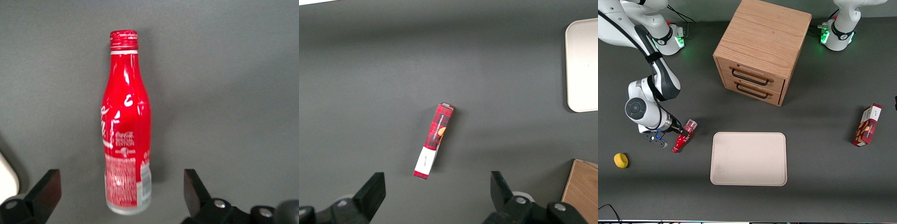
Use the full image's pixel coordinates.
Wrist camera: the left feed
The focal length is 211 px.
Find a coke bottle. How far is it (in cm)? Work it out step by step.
Pixel: (126, 133)
Edges: (125, 30), (126, 215)
Size in the image = √((126 − 125)² + (215 − 30)²) = 185 px
Physical size ≈ 18.4 cm
Distance = focal length × physical size ÷ size in the image = 211 × 18.4 ÷ 185 = 21.0 cm
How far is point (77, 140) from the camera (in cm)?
25.2
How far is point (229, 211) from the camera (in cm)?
9.1
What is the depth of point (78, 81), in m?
0.238
